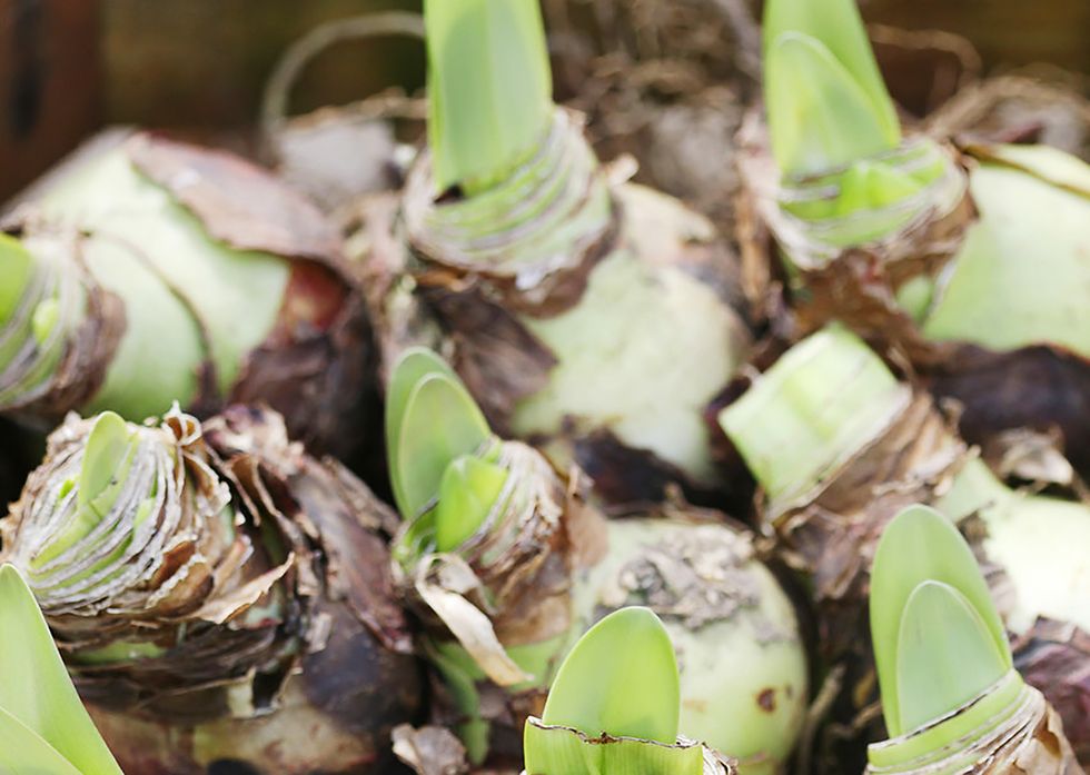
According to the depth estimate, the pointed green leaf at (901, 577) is 358mm from the camera.
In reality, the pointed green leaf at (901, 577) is 22mm wide.
